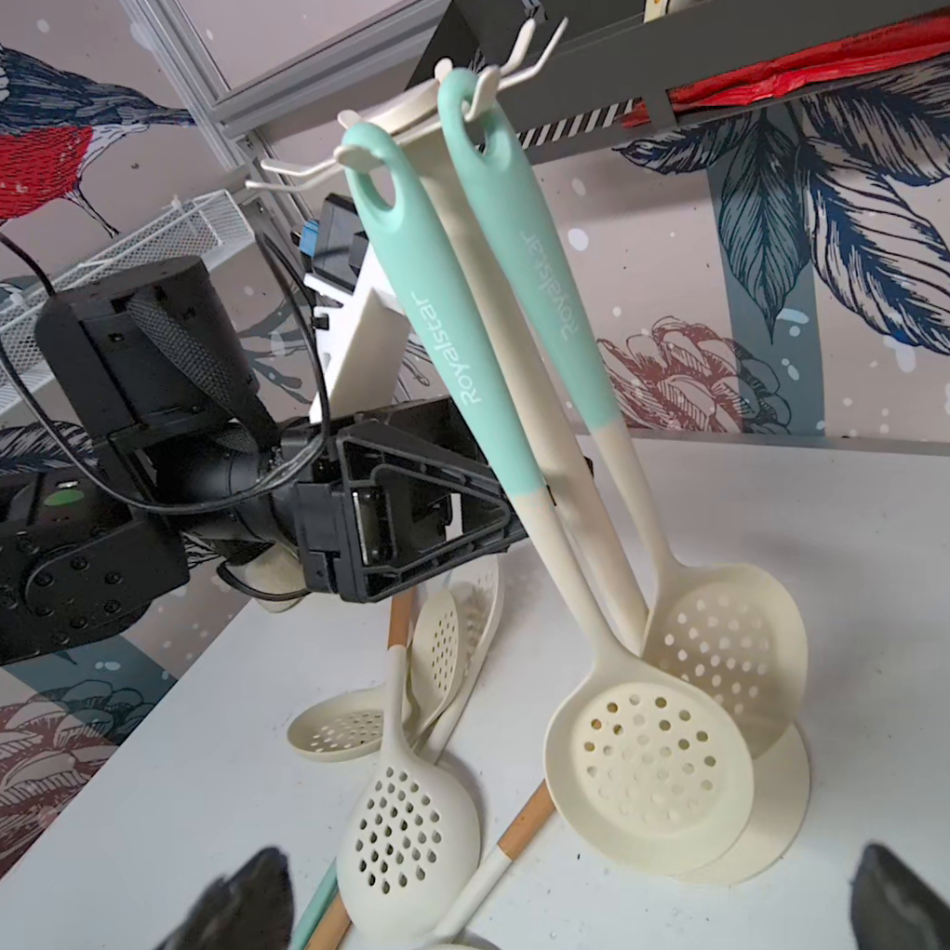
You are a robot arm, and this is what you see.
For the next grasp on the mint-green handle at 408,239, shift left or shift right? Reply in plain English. To center on the mint-green handle at 408,239, the arm must translate left.
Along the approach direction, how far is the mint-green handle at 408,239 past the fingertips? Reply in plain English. For the fingertips to be even with the mint-green handle at 408,239, the arm must advance 12.2 cm.
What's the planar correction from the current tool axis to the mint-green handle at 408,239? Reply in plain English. The in-plane displacement from the gripper axis to the mint-green handle at 408,239 amounts to 4.4 cm to the left and 7.5 cm up.
